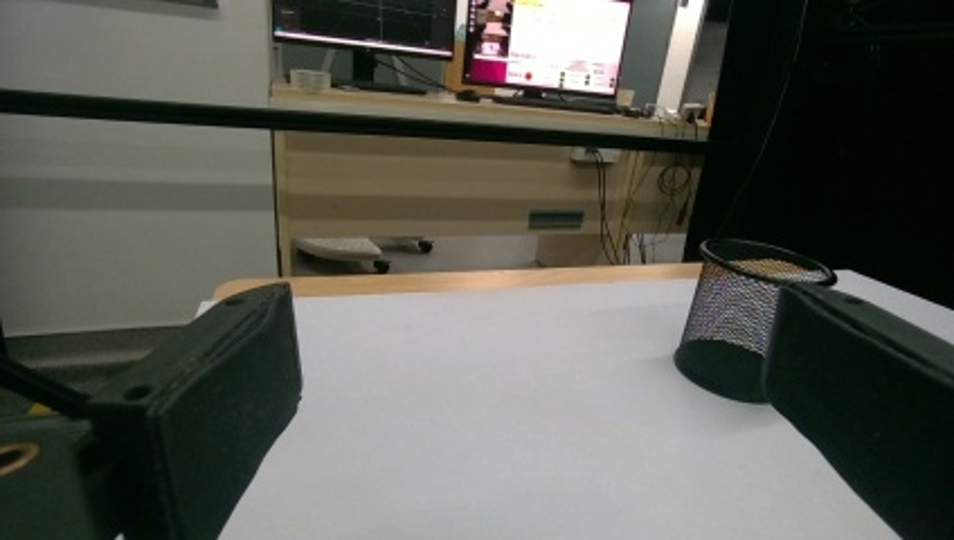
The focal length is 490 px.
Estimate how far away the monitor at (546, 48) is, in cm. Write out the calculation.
Real span ≈ 59.6 cm
Opposite edges: (466, 48), (622, 48)
Span in the image = 622 - 466 = 156 px
Distance = focal length × real span / span in the image = 490 × 59.6 / 156 = 187.2 cm
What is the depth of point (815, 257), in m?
1.540
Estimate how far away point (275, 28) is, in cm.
154.3
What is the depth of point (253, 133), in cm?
126.9
